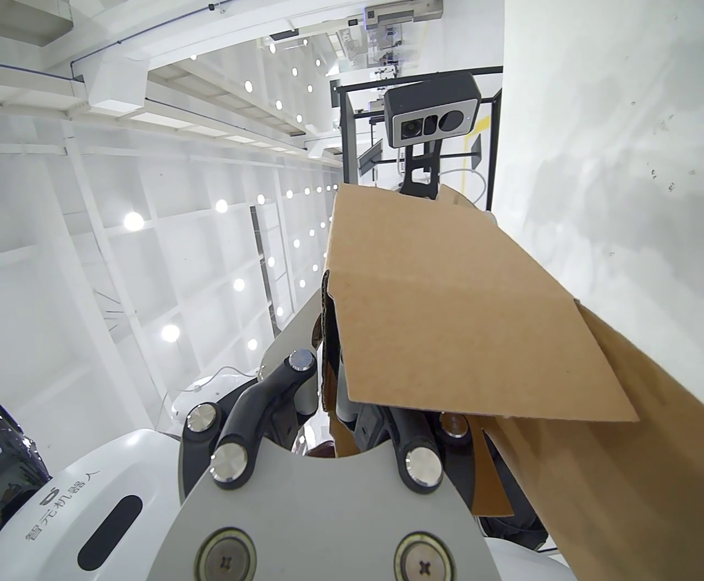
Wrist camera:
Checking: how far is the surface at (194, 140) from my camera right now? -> 160.0 in
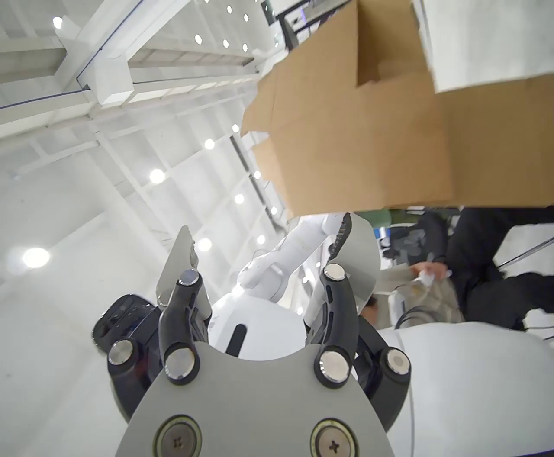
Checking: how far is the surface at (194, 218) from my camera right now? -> 162.1 in
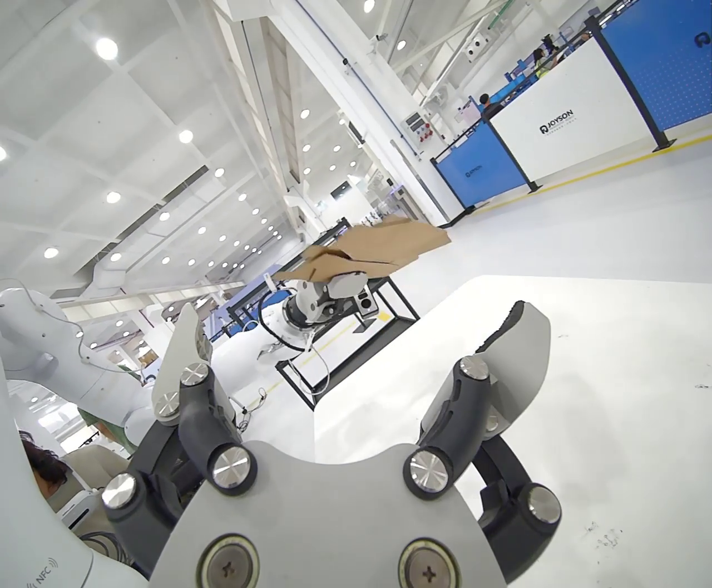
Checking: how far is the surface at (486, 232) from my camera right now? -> 122.8 in
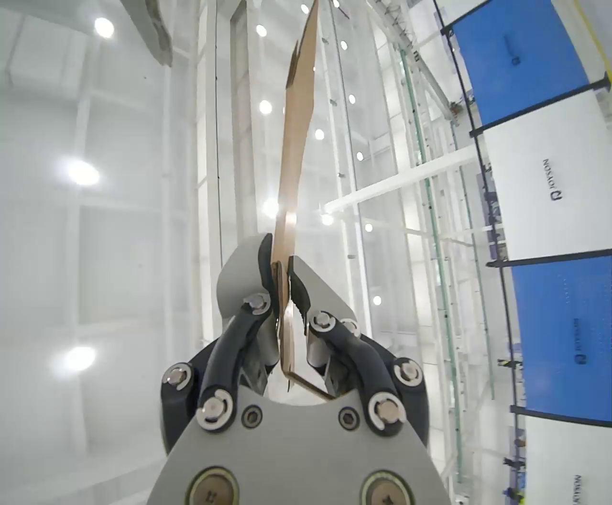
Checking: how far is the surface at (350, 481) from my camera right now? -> 2.0 in
